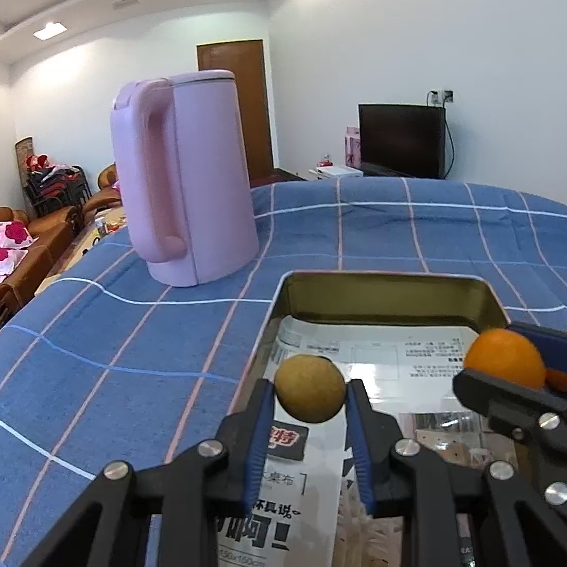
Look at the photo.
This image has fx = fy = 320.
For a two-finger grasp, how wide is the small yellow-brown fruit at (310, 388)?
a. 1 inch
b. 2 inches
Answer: a. 1 inch
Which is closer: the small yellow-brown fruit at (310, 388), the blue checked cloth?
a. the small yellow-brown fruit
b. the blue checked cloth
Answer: a. the small yellow-brown fruit
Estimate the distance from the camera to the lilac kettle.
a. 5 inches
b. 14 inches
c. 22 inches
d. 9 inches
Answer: d. 9 inches
